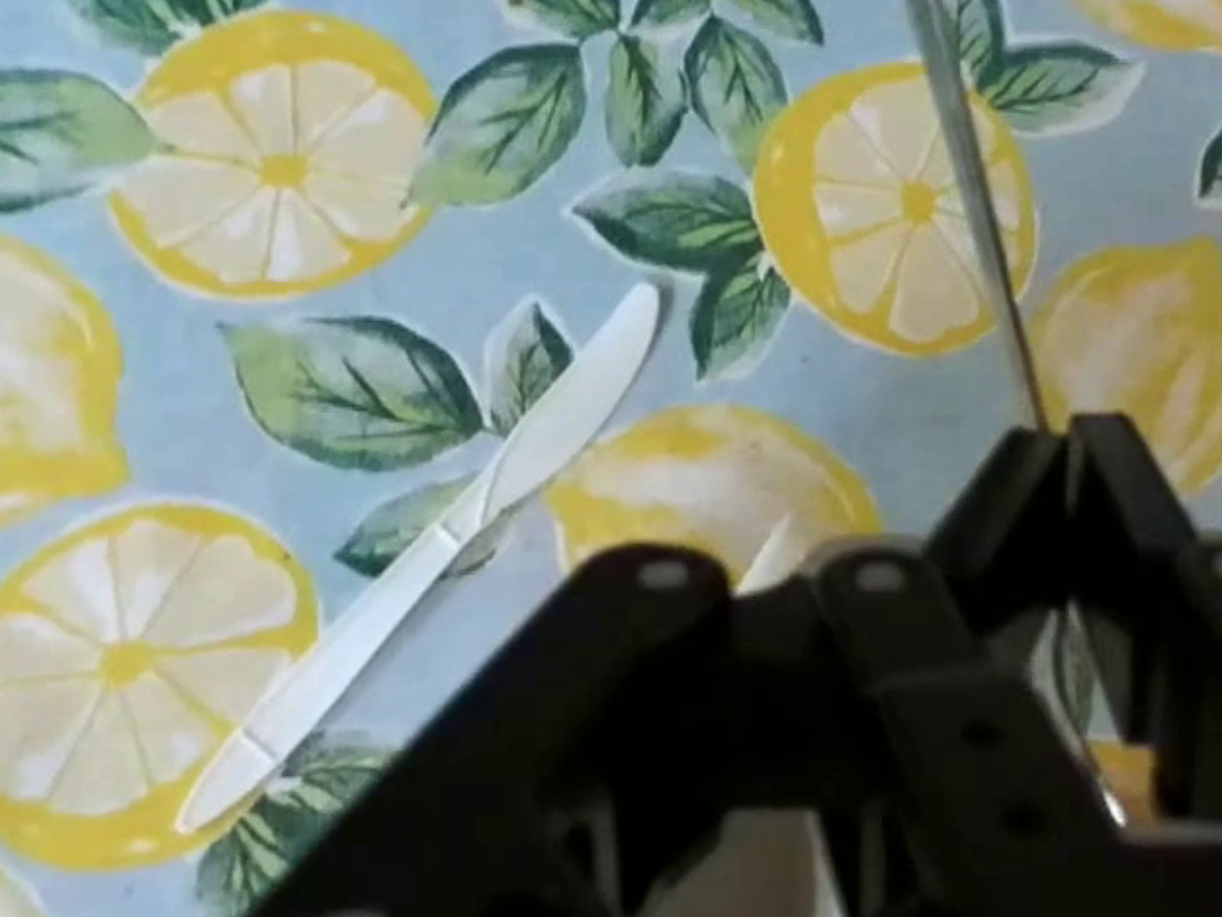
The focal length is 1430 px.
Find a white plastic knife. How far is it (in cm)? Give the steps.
Location: (566, 419)
Opposite edges: (184, 832), (658, 314)
Span in the image = √((658 - 184)² + (832 - 314)²) = 702 px
Real span ≈ 15.2 cm
Distance = focal length × real span / span in the image = 1430 × 15.2 / 702 = 31.0 cm
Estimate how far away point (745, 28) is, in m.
0.378
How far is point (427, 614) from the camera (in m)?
0.321
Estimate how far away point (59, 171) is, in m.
0.337
